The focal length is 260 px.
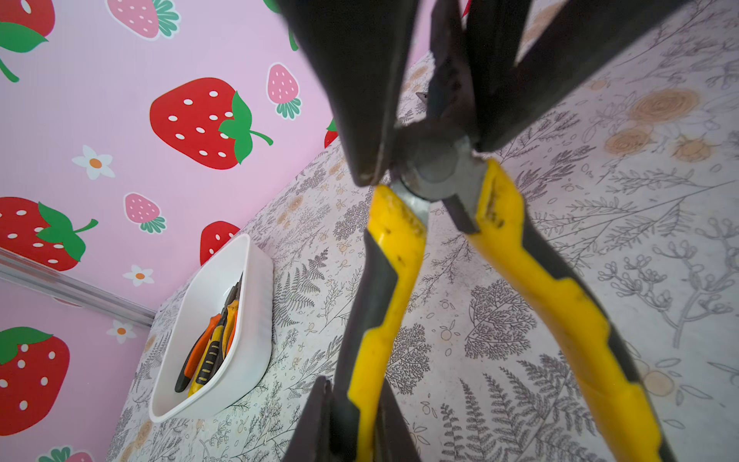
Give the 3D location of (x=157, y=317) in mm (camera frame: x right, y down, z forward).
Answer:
(-512, 184, 651)

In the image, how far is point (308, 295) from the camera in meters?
0.339

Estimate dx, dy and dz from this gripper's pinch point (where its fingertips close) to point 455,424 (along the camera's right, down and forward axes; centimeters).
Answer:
(6.5, 6.9, 8.3)

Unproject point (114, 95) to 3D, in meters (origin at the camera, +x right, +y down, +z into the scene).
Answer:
(-0.451, -0.248, 0.473)

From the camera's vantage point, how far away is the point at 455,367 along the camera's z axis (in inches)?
7.72

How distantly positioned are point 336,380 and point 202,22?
2.037 ft

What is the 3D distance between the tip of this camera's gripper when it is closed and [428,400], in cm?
12.9

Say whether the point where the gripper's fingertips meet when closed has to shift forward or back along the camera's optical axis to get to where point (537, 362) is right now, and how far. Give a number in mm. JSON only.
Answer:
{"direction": "forward", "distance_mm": 74}

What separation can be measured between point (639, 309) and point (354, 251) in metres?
0.247

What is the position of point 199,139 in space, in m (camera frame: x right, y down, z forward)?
(-0.341, -0.198, 0.548)

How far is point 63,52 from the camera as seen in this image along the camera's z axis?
0.430m

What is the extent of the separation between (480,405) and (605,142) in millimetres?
221

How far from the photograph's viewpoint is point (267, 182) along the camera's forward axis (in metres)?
0.627

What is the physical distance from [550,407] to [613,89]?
10.31 inches

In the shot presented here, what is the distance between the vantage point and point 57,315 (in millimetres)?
559

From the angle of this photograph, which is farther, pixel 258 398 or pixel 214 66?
pixel 214 66

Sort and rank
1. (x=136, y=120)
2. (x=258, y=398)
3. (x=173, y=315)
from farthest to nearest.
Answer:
(x=173, y=315), (x=136, y=120), (x=258, y=398)

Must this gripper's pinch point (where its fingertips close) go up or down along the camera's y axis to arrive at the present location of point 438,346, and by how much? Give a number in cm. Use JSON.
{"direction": "down", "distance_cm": 3.1}

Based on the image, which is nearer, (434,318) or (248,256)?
(434,318)

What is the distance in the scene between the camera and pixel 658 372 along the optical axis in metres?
0.138

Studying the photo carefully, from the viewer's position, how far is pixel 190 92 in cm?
50.4

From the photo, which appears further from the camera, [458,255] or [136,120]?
[136,120]

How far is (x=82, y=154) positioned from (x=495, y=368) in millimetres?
752

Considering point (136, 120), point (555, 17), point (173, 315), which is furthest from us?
point (173, 315)

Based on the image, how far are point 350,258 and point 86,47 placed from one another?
0.565 m

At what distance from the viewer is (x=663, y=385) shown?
0.441 feet

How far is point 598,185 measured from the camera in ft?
0.656
